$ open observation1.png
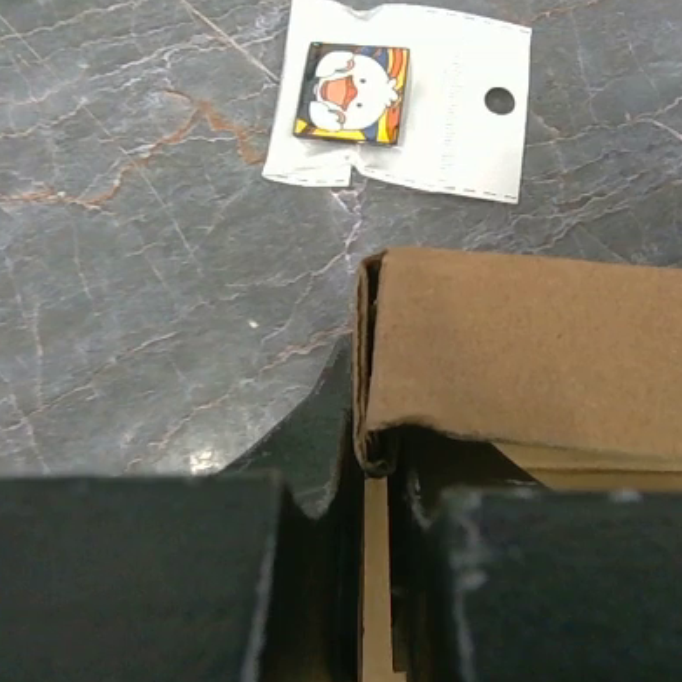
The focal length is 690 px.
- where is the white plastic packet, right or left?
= right
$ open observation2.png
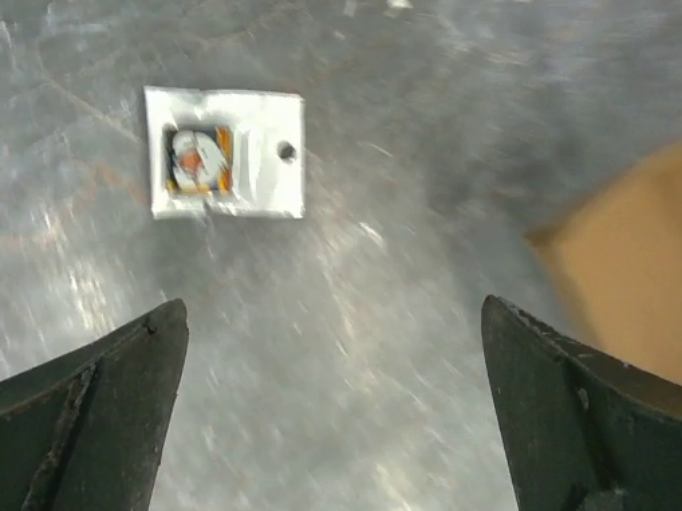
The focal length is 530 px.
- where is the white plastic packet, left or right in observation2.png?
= left
